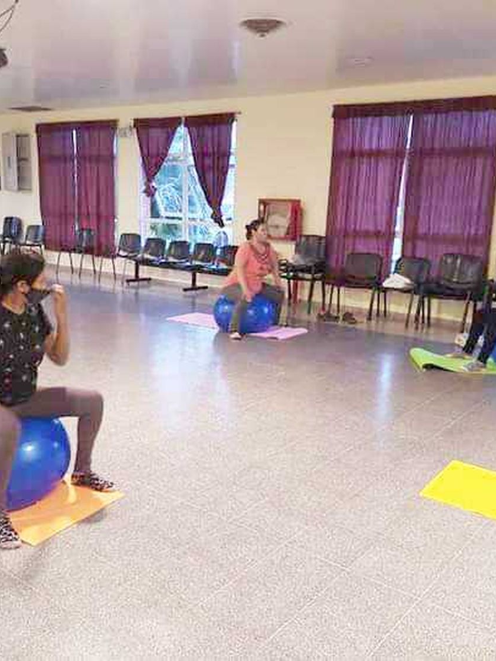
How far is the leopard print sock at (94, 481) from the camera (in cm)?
291.2
